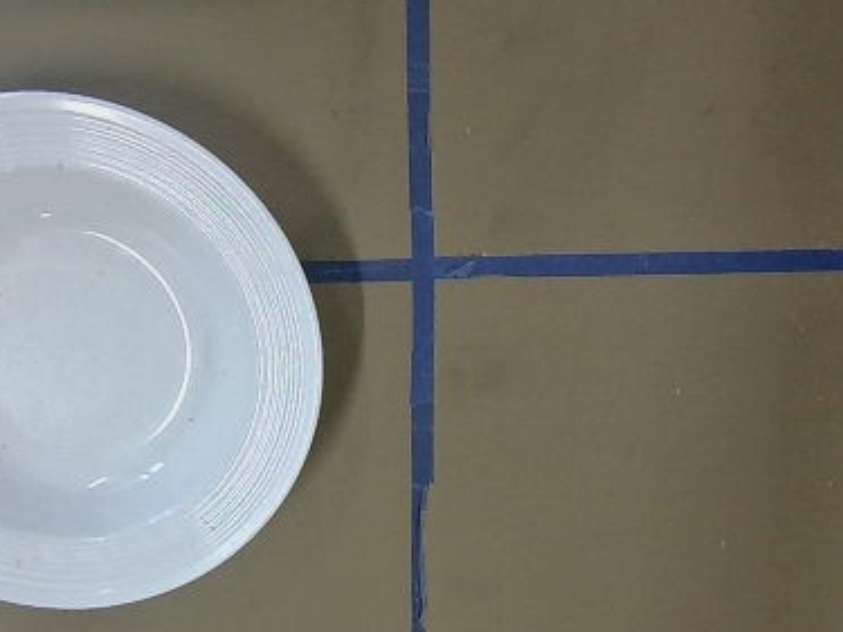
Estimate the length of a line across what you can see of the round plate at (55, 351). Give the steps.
True span ≈ 22.2 cm
Edge pixels: (51, 93), (51, 606)
Apparent span = 606 - 93 = 513 px
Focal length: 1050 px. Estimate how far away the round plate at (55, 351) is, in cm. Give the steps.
Depth = focal length * true span / apparent span = 1050 * 22.2 / 513 = 45.4 cm
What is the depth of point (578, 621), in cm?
51.5
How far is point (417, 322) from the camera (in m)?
0.471
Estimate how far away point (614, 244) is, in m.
0.464
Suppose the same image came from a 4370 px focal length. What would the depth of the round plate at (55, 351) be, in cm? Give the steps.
Depth = focal length * true span / apparent span = 4370 * 22.2 / 513 = 189.1 cm
